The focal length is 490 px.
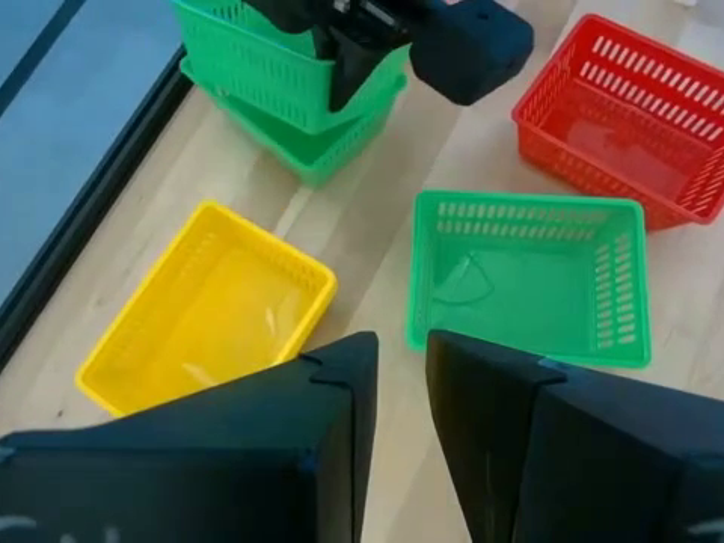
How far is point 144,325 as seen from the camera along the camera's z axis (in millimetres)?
330

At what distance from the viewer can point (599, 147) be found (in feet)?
1.345

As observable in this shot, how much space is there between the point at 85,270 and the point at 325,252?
0.669 feet

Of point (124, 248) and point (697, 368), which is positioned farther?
point (124, 248)

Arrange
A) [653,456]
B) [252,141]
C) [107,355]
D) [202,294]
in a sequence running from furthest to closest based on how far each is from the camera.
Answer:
[252,141] → [202,294] → [107,355] → [653,456]

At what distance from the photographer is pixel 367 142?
418 millimetres

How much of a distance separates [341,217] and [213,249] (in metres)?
0.108

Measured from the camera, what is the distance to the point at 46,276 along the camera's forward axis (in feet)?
1.288

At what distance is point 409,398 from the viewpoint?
0.359 metres

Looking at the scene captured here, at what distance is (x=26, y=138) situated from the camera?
4.269ft

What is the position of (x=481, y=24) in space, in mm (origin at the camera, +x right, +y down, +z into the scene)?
(58, -120, 238)

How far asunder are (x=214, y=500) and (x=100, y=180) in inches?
17.67

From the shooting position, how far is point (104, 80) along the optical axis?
1.339 metres

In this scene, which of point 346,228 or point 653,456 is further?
point 346,228

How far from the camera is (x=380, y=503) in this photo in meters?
0.338

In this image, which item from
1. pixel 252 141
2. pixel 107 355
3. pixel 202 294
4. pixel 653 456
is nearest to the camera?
pixel 653 456

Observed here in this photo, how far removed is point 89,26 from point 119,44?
134 mm

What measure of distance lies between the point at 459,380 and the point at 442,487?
291mm

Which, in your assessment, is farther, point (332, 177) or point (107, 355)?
point (332, 177)

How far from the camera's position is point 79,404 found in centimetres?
37.0

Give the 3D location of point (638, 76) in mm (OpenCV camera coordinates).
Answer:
(226, -160, 400)

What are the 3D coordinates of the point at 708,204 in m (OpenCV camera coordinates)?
(0.240, -0.046, 0.339)

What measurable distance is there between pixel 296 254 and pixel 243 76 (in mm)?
138
